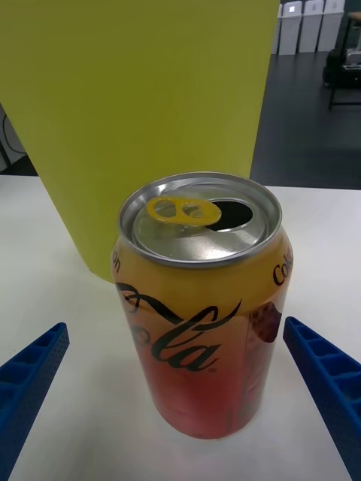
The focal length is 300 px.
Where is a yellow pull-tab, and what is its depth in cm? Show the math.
Pixel: (165, 209)
Endpoints: (146, 208), (221, 214)
Size in the image = sqrt((221 - 146)**2 + (214 - 208)**2) = 75 px
True size ~ 2.5 cm
Depth = focal length * true size / size in the image = 300 * 2.5 / 75 = 10.0 cm
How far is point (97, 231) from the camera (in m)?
0.208
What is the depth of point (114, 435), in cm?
15.4
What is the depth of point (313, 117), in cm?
239.9
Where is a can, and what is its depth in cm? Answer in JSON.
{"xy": [203, 316], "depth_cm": 8.5}
